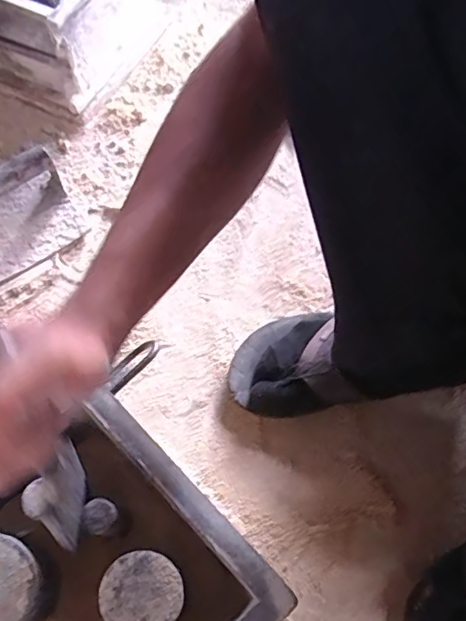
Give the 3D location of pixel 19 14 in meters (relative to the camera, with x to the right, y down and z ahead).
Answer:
(-0.249, -0.334, 0.658)

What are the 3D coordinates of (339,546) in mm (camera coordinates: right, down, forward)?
(103, 226, 469)

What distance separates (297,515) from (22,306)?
14.97 inches

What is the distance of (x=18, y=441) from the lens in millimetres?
247

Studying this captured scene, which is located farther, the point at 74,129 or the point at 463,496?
the point at 74,129

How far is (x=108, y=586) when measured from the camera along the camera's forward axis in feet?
1.110

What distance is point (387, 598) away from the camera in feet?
1.470

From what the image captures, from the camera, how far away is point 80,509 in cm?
36.3

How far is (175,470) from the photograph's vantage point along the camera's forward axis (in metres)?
0.381

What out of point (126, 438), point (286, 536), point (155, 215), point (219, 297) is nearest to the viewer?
point (155, 215)

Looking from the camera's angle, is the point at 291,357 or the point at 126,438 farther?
the point at 291,357

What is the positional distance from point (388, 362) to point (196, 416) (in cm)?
20.3

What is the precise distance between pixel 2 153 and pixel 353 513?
619mm

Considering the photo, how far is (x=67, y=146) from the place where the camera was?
71.9 centimetres

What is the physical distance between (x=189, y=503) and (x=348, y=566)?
19.5cm

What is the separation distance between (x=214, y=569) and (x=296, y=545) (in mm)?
101

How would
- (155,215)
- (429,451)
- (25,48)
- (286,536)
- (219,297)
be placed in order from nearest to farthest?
(155,215) → (286,536) → (429,451) → (219,297) → (25,48)

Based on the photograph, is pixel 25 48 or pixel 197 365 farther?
pixel 25 48

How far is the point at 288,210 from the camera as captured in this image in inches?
26.97

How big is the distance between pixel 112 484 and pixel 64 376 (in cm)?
21.8

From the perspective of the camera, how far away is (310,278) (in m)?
0.638

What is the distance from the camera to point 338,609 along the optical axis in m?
0.443

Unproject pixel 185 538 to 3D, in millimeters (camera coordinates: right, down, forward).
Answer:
(-40, 195, 415)
